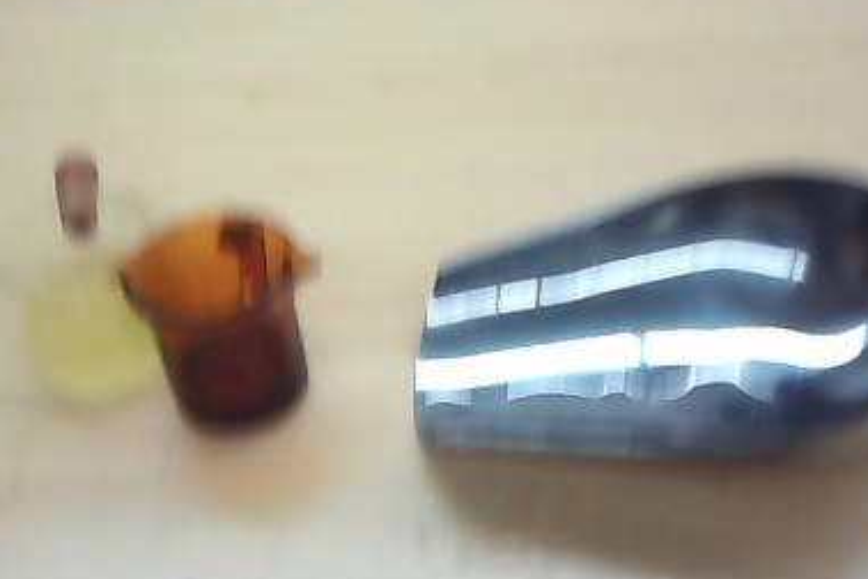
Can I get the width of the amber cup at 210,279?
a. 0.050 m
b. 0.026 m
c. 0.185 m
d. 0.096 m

a

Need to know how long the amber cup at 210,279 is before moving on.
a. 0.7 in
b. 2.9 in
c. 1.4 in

b

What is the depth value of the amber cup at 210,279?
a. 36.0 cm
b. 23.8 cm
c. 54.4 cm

a

